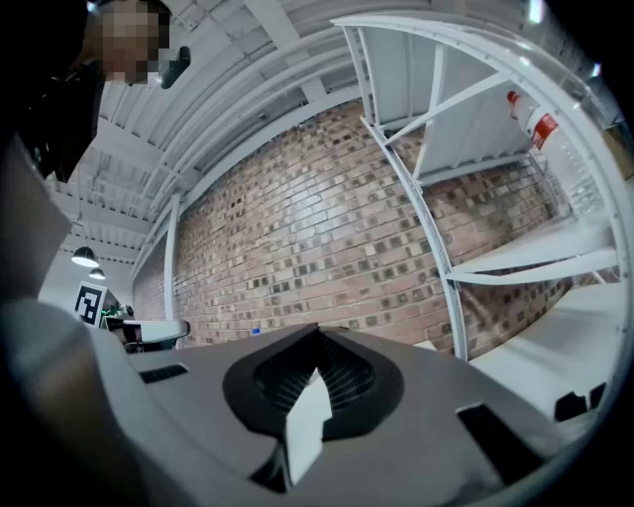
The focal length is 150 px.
Input: How far is the spot at (x=340, y=184) from where the picture was taken, in mm? A rough figure will do.
Output: 786 mm.
Input: How far does the camera sit from the spot at (x=350, y=319), in mm? A rough figure will do.
Output: 638 mm.
Input: nearer the camera? the spot at (x=193, y=292) or the spot at (x=438, y=288)
Output: The spot at (x=438, y=288).
Input: Which of the spot at (x=269, y=265) and the spot at (x=453, y=256) is at the greater distance from the camera?
Output: The spot at (x=269, y=265).
Input: does the camera sit more than 1000 mm from the spot at (x=309, y=276)
Output: No.
Input: how far apart the spot at (x=453, y=256) and the spot at (x=340, y=184)
(in mm) A rough figure will do.
Output: 662 mm.
